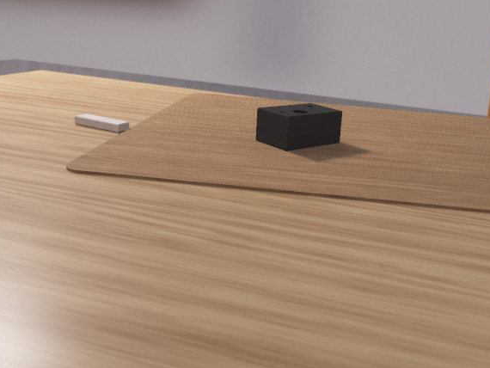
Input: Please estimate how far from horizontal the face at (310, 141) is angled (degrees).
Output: 90
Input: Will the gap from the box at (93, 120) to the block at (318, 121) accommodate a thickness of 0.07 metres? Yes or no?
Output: yes
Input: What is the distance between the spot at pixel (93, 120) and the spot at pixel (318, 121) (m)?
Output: 0.23
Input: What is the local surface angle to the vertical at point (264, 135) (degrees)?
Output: 0
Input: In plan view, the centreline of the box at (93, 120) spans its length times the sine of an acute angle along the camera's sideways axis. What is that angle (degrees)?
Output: 60
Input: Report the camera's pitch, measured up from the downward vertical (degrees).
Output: 72
